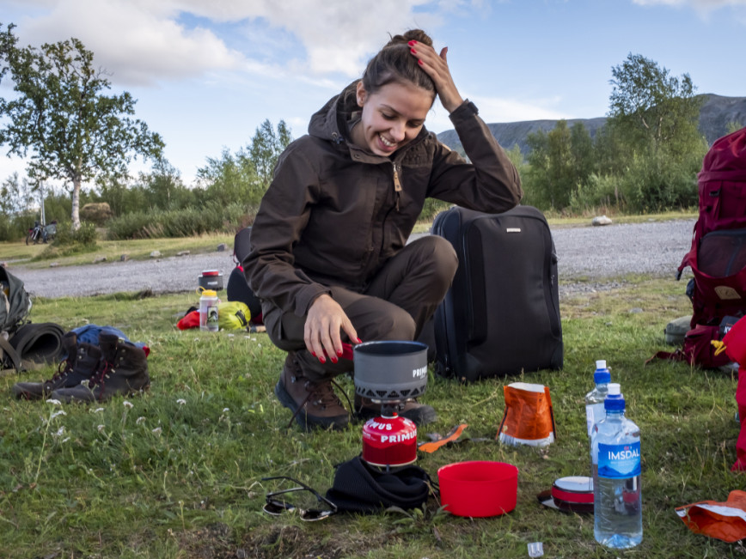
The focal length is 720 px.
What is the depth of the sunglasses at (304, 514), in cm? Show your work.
Edges: (265, 496), (337, 509)
Physical size ≈ 23.1 cm
Size in pixels = √((337 - 265)² + (509 - 496)²) = 73 px
Distance from the camera = focal length · physical size / size in pixels = 720 · 23.1 / 73 = 227.8 cm
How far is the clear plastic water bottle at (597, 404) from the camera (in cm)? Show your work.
Edges: (604, 360), (589, 439)
Physical size ≈ 31.7 cm
Size in pixels = √((604 - 589)² + (439 - 360)²) = 80 px
Distance from the camera = focal length · physical size / size in pixels = 720 · 31.7 / 80 = 285.3 cm
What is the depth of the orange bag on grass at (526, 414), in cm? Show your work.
Edges: (526, 382), (526, 445)
Physical size ≈ 24.6 cm
Size in pixels = 445 - 382 = 63 px
Distance from the camera = focal length · physical size / size in pixels = 720 · 24.6 / 63 = 281.1 cm
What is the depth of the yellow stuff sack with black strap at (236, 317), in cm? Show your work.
Edges: (218, 316), (250, 316)
Physical size ≈ 28.0 cm
Size in pixels = 250 - 218 = 32 px
Distance from the camera = focal length · physical size / size in pixels = 720 · 28.0 / 32 = 630.0 cm
